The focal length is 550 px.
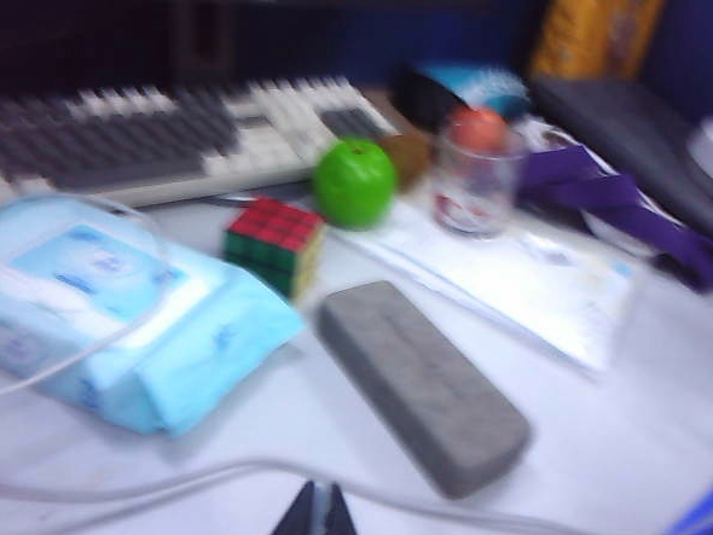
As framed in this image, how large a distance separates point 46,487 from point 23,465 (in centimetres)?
1.9

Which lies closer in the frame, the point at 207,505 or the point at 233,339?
the point at 207,505

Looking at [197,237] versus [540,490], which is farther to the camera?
[197,237]

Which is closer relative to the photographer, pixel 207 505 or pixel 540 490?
pixel 207 505

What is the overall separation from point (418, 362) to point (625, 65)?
0.723 metres

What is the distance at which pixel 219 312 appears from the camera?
338 mm

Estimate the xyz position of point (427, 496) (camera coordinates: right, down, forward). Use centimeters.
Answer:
(4.0, 13.0, 30.9)

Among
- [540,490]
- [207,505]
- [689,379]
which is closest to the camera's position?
[207,505]

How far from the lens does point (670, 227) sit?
54.2cm

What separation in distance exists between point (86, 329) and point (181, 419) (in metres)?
0.076

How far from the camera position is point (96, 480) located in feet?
0.940

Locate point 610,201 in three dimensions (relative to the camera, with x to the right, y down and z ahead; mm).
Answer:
(261, -68, 557)

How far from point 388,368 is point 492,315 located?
14.2cm

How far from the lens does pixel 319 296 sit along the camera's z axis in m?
0.433

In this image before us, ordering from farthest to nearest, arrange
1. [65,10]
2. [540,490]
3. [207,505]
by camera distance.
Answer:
[65,10], [540,490], [207,505]

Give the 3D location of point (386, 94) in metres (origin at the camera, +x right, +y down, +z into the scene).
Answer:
(0.041, -0.236, 0.752)

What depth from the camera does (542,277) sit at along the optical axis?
1.616 ft

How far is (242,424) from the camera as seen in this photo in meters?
0.328

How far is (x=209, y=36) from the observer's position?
56.9 cm

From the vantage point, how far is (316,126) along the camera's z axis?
1.946 feet

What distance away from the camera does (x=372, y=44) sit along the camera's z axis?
0.734 meters

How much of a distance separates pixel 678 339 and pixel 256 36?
1.756ft

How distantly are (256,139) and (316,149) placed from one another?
0.195ft
